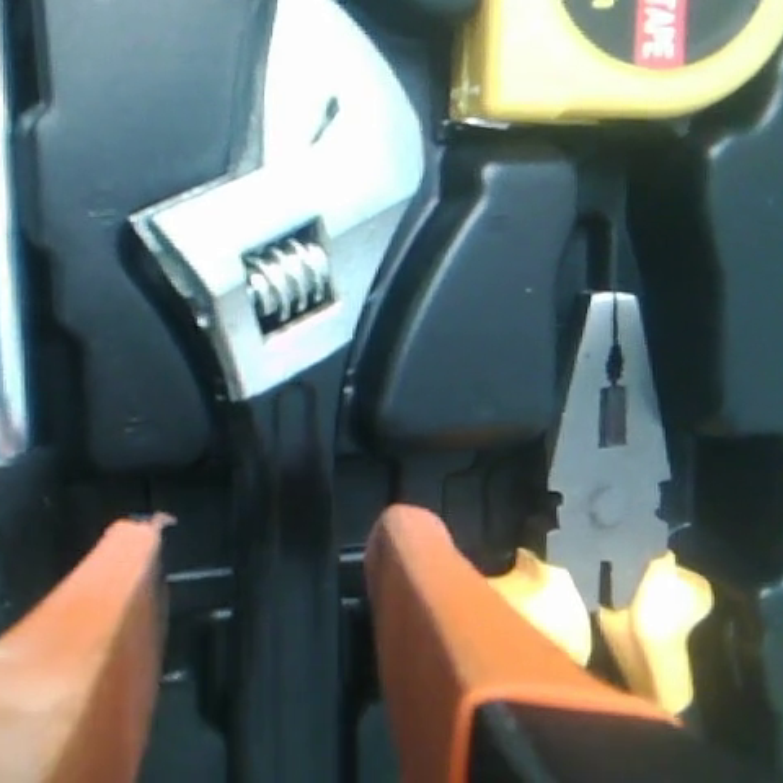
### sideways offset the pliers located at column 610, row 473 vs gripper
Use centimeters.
6.4 centimeters to the right

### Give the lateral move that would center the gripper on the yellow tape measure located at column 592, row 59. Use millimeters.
52 millimeters to the right

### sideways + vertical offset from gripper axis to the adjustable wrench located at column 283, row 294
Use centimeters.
0.1 centimeters to the right / 3.6 centimeters up

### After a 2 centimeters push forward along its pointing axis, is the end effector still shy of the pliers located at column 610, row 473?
Yes

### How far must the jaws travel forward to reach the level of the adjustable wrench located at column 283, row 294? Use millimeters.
25 millimeters

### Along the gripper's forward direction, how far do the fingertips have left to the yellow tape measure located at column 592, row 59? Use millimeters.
40 millimeters

